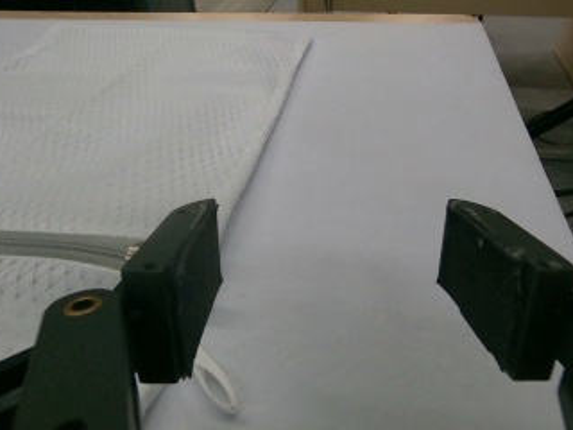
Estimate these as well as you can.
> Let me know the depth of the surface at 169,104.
It's about 30.7 centimeters away.
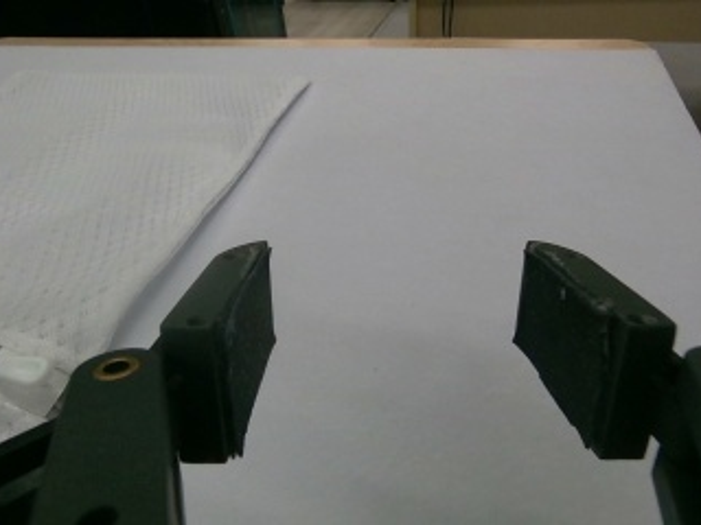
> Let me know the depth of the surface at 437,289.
It's about 20.3 centimeters away.
